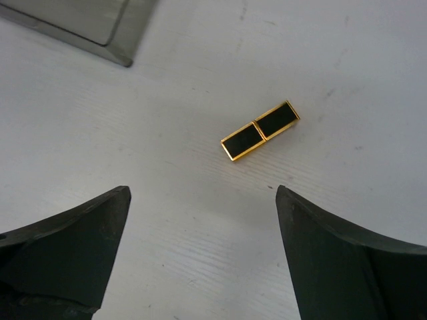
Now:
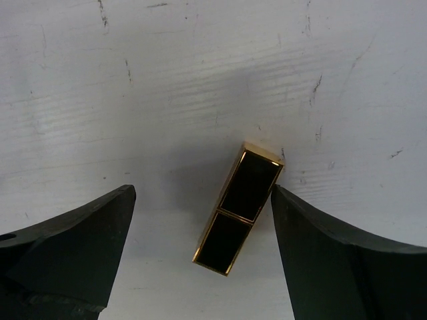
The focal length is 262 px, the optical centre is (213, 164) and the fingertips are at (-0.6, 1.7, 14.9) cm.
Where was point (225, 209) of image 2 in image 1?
[256, 123]
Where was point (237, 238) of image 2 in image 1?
[253, 143]
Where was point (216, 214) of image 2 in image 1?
[250, 124]
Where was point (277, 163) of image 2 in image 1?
[295, 114]
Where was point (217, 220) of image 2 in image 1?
[248, 127]
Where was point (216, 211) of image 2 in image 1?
[251, 123]
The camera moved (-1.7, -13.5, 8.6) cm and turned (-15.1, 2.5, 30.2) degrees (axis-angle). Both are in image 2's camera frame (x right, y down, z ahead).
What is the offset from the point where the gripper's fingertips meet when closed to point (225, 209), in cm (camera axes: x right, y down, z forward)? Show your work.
In image 1: (256, 123)
Lens distortion: small
Corrected for the turn = (256, 123) rotated by (15.1, -2.5, -30.2) degrees = (201, 36)
Shift in y = 36 - 209 = -173 px
Pixels from centre = 36 - 164 = -128 px
Depth = (focal length * move down - pixels from centre * move ahead) / shift = (262 * (-13.5) - (-128) * 8.6) / (-173) = (-3537 - (-1100.8)) / (-173) = -2436.2 / (-173) = 14.1 cm
Right of the camera = (x - centre x) * depth / focal length = (225 - 213) * 14.1 / 262 = 0.6 cm
Down from the camera = (y - centre y) * depth / focal length = (209 - 164) * 14.1 / 262 = 2.4 cm
From the fingertips = (right, down, depth) - fingertips = (0.6, 2.4, 14.1) - (-0.6, 1.7, 14.9) = (1.2, 0.7, -0.8) cm
Is that point where the fingertips would close? yes
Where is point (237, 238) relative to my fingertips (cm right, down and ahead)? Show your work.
In image 1: (253, 143)
Lens distortion: small
Corrected for the turn = (253, 143) rotated by (15.1, -2.5, -30.2) degrees = (209, 58)
Shift in y = 58 - 238 = -180 px
Pixels from centre = 58 - 164 = -106 px
Depth = (focal length * move down - pixels from centre * move ahead) / shift = (262 * (-13.5) - (-106) * 8.6) / (-180) = (-3537 - (-911.6)) / (-180) = -2625.4 / (-180) = 14.6 cm
Right of the camera = (x - centre x) * depth / focal length = (237 - 213) * 14.6 / 262 = 1.3 cm
Down from the camera = (y - centre y) * depth / focal length = (238 - 164) * 14.6 / 262 = 4.1 cm
From the fingertips = (right, down, depth) - fingertips = (1.3, 4.1, 14.6) - (-0.6, 1.7, 14.9) = (1.9, 2.4, -0.3) cm
Is that point where the fingertips would close? maybe
